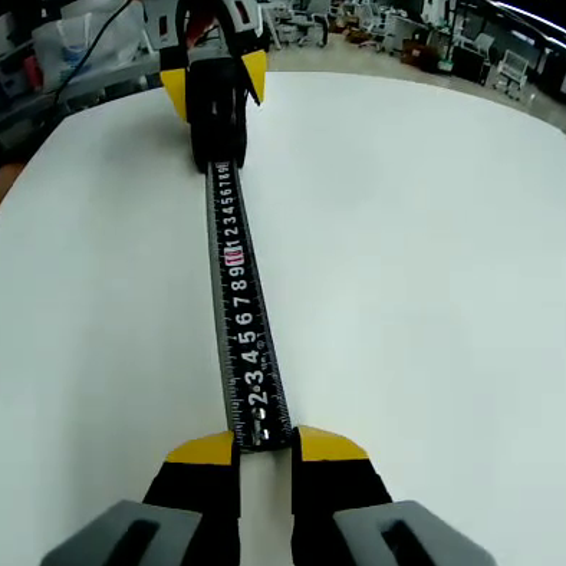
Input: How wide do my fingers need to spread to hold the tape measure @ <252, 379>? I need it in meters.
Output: 0.024 m
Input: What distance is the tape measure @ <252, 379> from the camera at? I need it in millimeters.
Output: 125 mm
